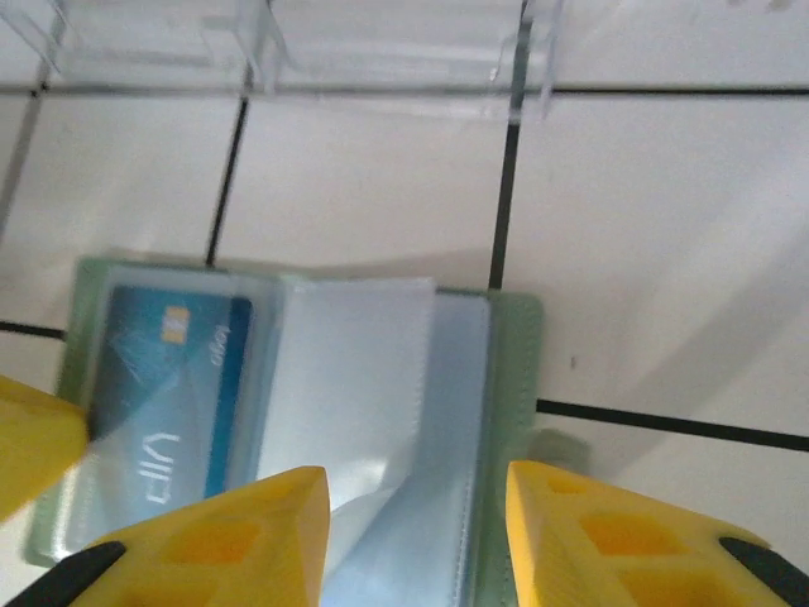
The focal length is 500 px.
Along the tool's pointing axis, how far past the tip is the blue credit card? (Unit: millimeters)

60

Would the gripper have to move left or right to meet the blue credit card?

left

